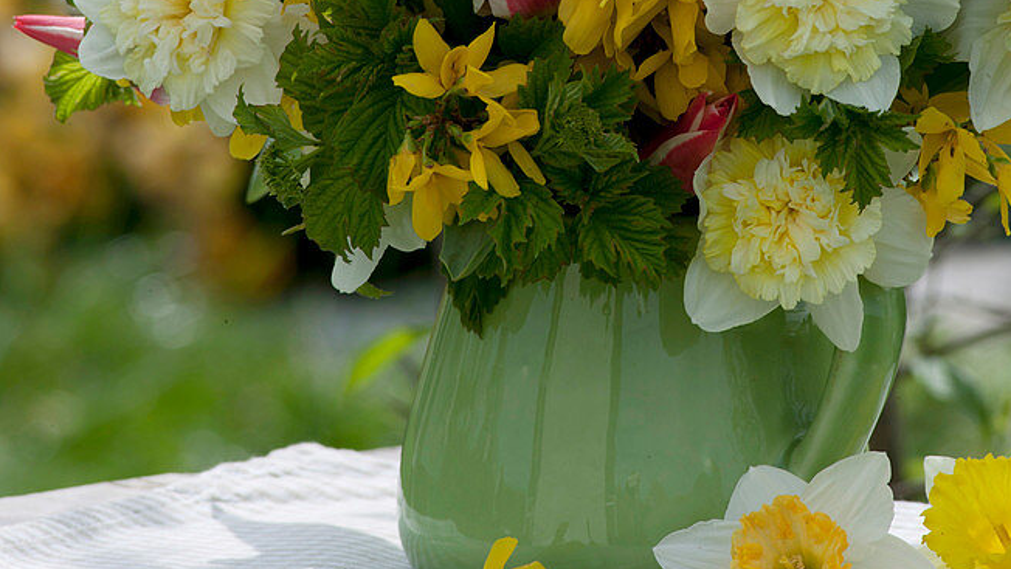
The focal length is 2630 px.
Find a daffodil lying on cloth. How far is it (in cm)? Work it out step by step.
Location: (803, 558)
Edges: (661, 562), (920, 551)
Apparent span = √((920 − 661)² + (562 − 551)²) = 259 px
Actual span ≈ 7.5 cm
Depth = focal length × actual span ÷ apparent span = 2630 × 7.5 ÷ 259 = 76.2 cm
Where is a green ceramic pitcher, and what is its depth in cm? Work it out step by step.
Location: (619, 427)
Edges: (405, 481), (900, 352)
Apparent span = √((900 − 405)² + (481 − 352)²) = 512 px
Actual span ≈ 15.8 cm
Depth = focal length × actual span ÷ apparent span = 2630 × 15.8 ÷ 512 = 81.2 cm
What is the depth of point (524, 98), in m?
0.762
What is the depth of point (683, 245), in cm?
79.6
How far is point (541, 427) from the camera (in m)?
0.812
